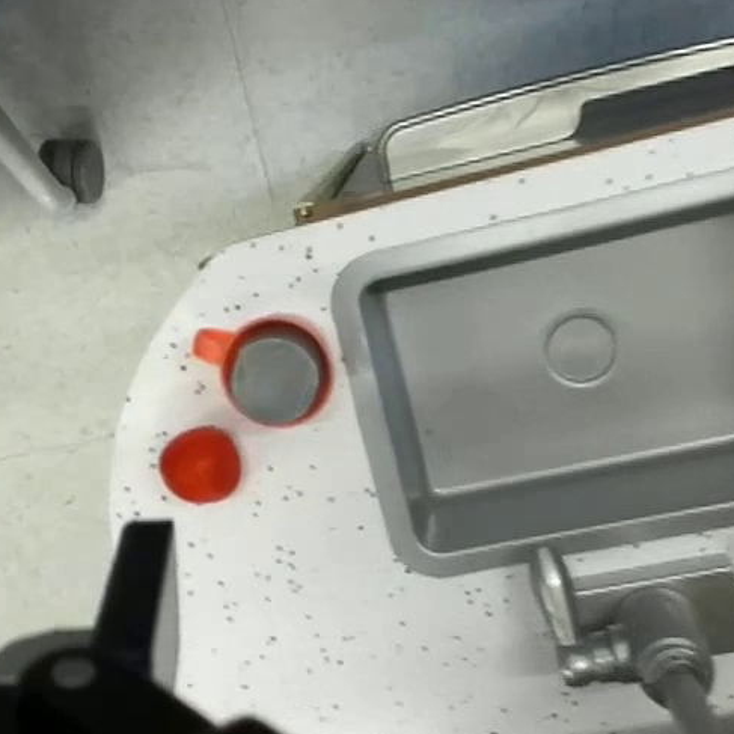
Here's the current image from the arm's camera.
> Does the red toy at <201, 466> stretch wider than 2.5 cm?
Yes.
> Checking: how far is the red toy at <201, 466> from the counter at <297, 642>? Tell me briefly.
Around 13 cm.
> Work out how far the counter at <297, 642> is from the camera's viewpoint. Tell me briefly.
Around 65 cm.
